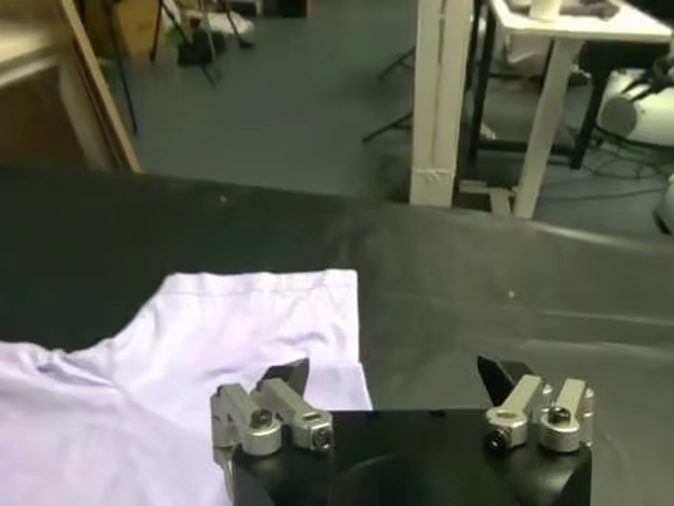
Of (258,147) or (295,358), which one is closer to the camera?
(295,358)

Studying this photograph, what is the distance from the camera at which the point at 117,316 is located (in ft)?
1.120

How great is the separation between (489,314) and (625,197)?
193.1 cm

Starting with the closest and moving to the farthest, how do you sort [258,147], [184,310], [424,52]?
[184,310] < [424,52] < [258,147]

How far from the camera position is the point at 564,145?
2072 millimetres

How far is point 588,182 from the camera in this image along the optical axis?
1.954 m

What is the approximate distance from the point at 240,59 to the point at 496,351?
3633 millimetres

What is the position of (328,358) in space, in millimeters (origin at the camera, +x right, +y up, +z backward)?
(-5, -69, -299)

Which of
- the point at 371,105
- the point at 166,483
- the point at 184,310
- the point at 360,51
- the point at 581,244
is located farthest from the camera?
the point at 360,51

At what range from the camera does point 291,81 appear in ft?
10.163

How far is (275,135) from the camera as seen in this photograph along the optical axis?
2.469 meters

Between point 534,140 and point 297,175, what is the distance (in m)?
1.169

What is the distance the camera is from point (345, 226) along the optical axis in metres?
0.415

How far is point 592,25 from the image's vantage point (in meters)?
0.943

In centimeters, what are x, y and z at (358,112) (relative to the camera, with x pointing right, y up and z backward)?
(13.4, 82.9, -267.8)

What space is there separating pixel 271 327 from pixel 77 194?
0.286 meters

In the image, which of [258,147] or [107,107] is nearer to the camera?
[107,107]

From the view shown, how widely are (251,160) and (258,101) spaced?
2.472ft

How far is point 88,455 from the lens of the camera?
257 millimetres

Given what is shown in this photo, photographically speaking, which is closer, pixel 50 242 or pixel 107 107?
pixel 50 242

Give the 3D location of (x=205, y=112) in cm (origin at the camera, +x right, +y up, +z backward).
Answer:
(-77.1, 82.8, -274.1)

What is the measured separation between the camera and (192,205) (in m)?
0.453

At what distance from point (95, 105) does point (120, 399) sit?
41.32 inches
